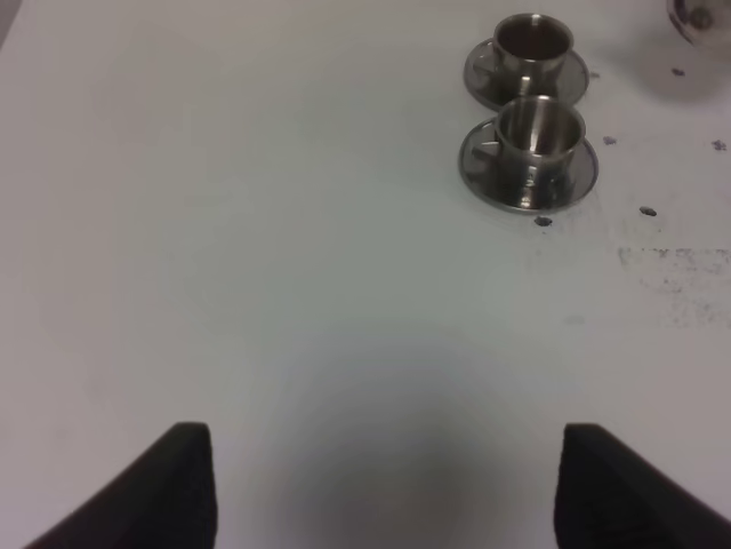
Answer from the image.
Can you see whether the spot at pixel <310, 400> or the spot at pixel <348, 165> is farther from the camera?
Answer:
spot at pixel <348, 165>
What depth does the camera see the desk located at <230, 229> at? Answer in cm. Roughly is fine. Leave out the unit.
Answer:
45
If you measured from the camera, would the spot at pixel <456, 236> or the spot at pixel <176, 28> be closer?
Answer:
spot at pixel <456, 236>
